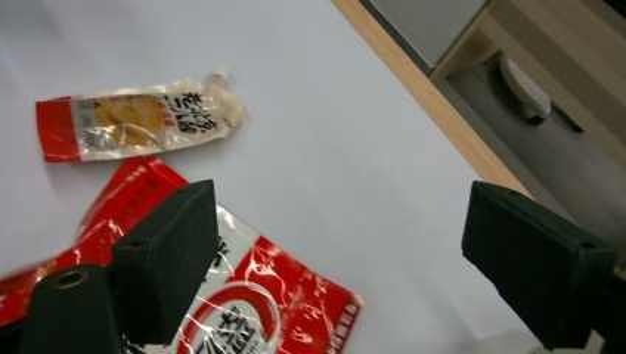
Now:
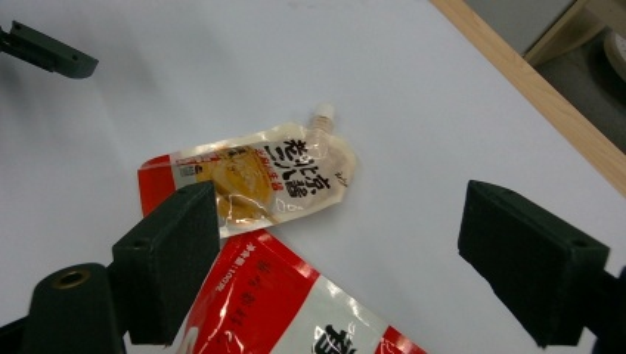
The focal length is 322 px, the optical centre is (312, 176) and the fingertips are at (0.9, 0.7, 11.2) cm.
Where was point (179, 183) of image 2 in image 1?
[76, 115]
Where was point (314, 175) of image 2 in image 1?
[206, 120]
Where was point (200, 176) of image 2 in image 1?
[97, 110]
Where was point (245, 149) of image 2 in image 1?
[145, 95]
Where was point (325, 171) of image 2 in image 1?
[215, 117]
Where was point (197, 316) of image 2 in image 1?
[87, 216]
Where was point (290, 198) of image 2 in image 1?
[180, 133]
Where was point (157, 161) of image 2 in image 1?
[57, 99]
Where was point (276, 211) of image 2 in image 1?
[166, 141]
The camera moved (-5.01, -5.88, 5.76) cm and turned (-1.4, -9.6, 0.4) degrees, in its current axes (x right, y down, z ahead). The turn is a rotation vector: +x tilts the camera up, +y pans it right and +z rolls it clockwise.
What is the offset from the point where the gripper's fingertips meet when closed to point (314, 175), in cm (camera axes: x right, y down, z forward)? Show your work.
Same point in image 1: (206, 120)
Lens distortion: small
With the camera's turn undone = (206, 120) rotated by (1.4, 9.6, -0.4) degrees = (262, 115)
Parallax in y = 115 − 175 = -60 px
Pixels from centre = 115 − 176 = -61 px
Depth = (focal length × move down − pixels from centre × move ahead) / parallax = (322 × (-5.88) − (-61) × 5.76) / (-60) = (-1893.36 − (-351.36)) / (-60) = -1542 / (-60) = 25.7 cm
Right of the camera = (x − centre x) × depth / focal length = (314 − 312) × 25.7 / 322 = 0.2 cm
Down from the camera = (y − centre y) × depth / focal length = (175 − 176) × 25.7 / 322 = -0.1 cm
Offset = (right, down, depth) − fingertips = (0.2, -0.1, 25.7) − (0.9, 0.7, 11.2) = (-0.7, -0.8, 14.5) cm
Would closing now pinch that exact spot? no
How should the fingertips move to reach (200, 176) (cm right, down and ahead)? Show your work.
Same point in image 1: (97, 110)
Lens distortion: small
With the camera's turn undone = (97, 110) rotated by (1.4, 9.6, -0.4) degrees = (167, 109)
Parallax in y = 109 − 176 = -67 px
Pixels from centre = 109 − 176 = -67 px
Depth = (focal length × move down − pixels from centre × move ahead) / parallax = (322 × (-5.88) − (-67) × 5.76) / (-67) = (-1893.36 − (-385.92)) / (-67) = -1507.44 / (-67) = 22.5 cm
Right of the camera = (x − centre x) × depth / focal length = (200 − 312) × 22.5 / 322 = -7.8 cm
Down from the camera = (y − centre y) × depth / focal length = (176 − 176) × 22.5 / 322 = 0.0 cm
Offset = (right, down, depth) − fingertips = (-7.8, 0.0, 22.5) − (0.9, 0.7, 11.2) = (-8.7, -0.7, 11.3) cm
Would closing now pinch that exact spot? no
